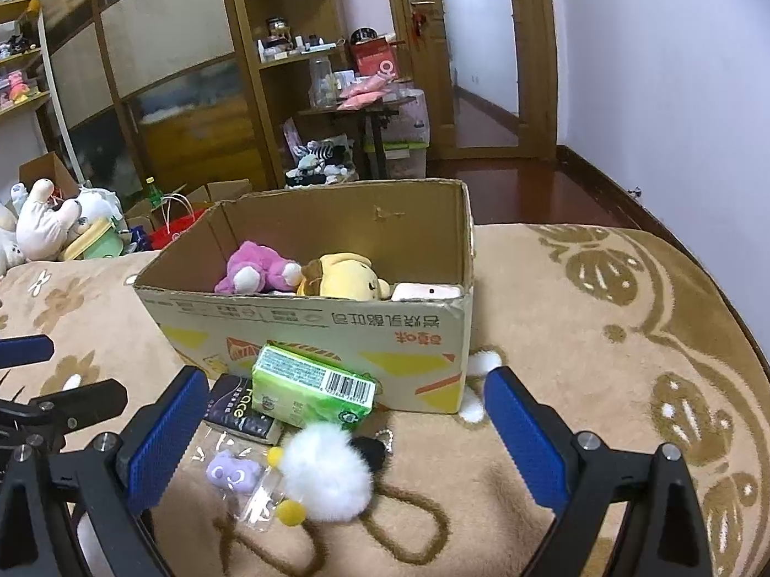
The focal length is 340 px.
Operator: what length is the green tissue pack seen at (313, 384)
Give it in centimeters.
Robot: Estimated 7.5 centimeters.
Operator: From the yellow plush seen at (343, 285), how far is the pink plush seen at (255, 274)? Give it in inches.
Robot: About 2.8 inches apart.
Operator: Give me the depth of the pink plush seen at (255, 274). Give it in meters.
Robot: I'd say 0.268 meters.
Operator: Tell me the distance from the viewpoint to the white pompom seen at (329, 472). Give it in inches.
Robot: About 6.2 inches from the camera.
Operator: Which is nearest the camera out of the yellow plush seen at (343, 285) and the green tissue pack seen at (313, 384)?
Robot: Should be the green tissue pack.
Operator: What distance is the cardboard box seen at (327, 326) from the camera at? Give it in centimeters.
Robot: The camera is 18.9 centimeters from the cardboard box seen at (327, 326).
